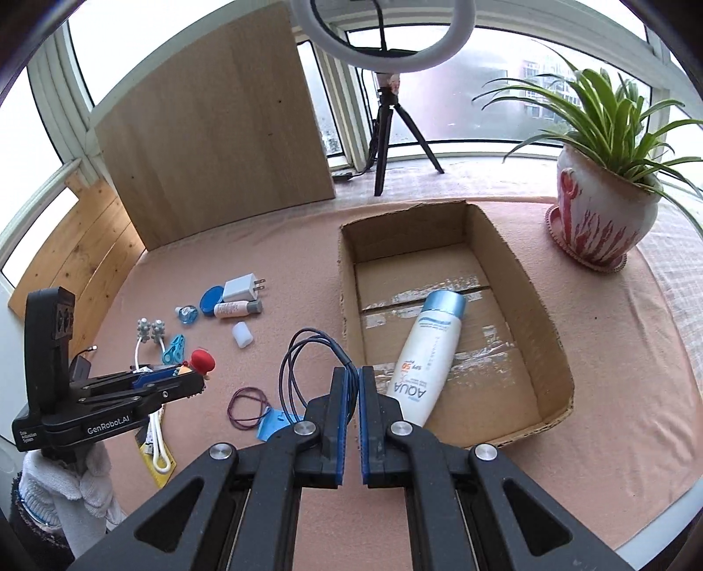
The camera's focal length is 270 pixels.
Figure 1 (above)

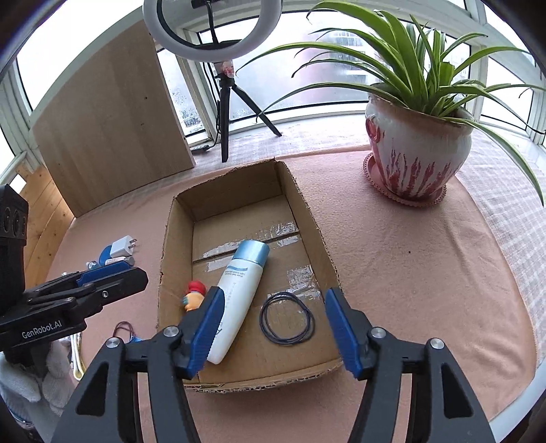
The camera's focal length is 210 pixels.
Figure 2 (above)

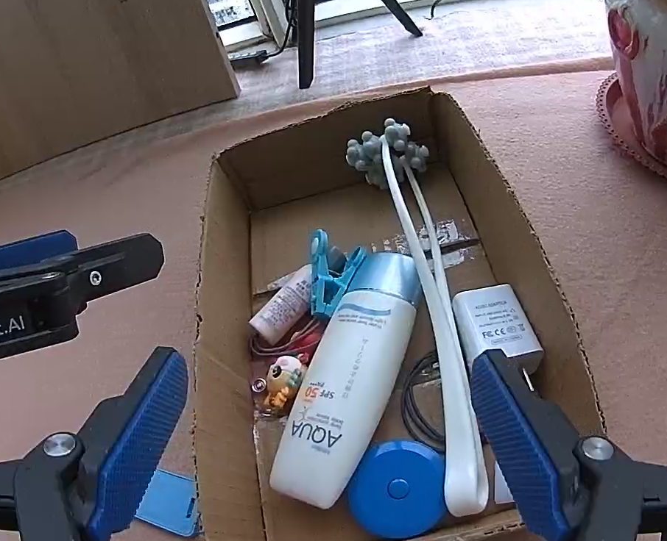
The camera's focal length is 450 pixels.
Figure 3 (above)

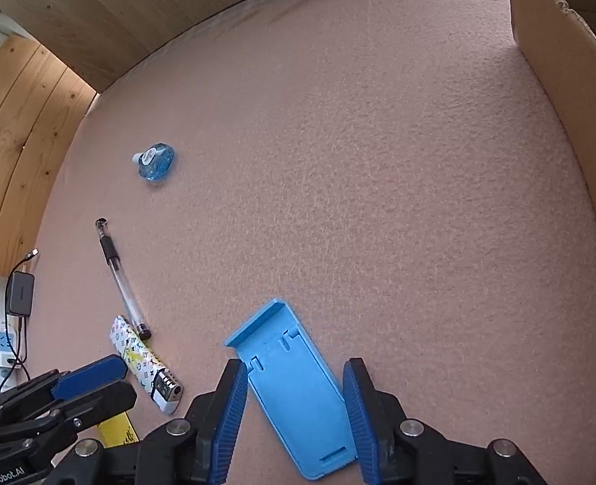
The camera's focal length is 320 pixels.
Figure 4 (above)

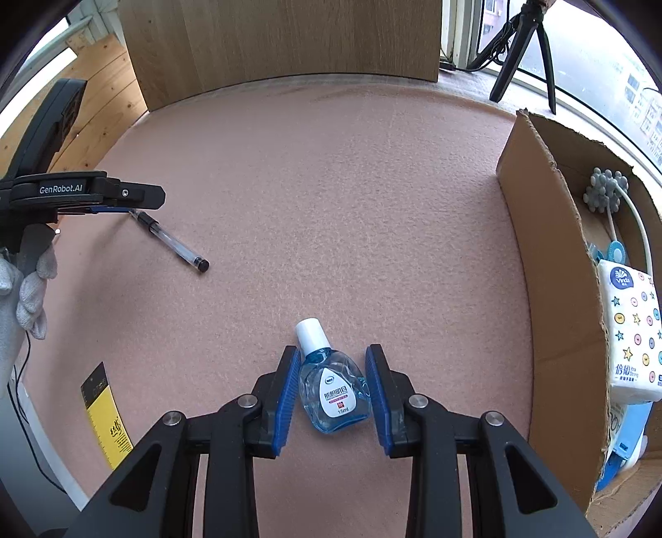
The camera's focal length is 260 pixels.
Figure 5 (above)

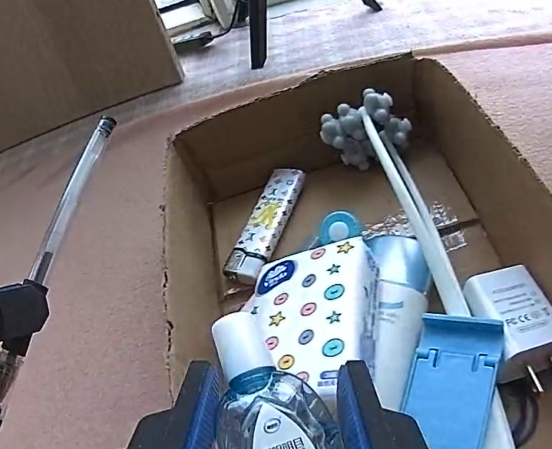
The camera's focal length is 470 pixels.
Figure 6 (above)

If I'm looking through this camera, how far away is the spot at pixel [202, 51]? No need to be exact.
49 centimetres
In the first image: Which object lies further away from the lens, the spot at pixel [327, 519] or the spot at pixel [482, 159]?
the spot at pixel [482, 159]
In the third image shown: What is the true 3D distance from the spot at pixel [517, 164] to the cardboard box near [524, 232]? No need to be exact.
12 centimetres
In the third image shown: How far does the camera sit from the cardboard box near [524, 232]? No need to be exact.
21 centimetres
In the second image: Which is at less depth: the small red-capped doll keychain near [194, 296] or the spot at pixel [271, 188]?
the small red-capped doll keychain near [194, 296]
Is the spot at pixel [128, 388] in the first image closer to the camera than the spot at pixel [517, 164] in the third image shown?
yes
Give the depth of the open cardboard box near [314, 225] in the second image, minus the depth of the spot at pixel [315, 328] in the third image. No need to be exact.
-5 centimetres
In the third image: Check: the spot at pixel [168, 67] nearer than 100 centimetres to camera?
yes
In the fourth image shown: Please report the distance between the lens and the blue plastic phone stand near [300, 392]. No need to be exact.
12 centimetres
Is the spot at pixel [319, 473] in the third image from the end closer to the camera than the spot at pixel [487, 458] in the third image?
yes
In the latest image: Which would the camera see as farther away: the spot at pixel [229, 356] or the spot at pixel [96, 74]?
the spot at pixel [96, 74]
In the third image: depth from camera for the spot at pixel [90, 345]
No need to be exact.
32 centimetres
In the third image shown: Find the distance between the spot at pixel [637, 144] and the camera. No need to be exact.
28 centimetres
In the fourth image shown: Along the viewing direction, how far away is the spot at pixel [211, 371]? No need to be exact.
15 centimetres
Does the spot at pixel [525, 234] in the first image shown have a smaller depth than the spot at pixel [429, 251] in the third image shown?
no
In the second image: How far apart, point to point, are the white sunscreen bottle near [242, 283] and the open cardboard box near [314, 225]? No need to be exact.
9 centimetres
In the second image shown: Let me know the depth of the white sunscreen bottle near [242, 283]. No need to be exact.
21 centimetres
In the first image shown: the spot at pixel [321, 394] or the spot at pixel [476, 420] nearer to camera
the spot at pixel [476, 420]
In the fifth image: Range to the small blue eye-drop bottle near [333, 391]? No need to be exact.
10 centimetres
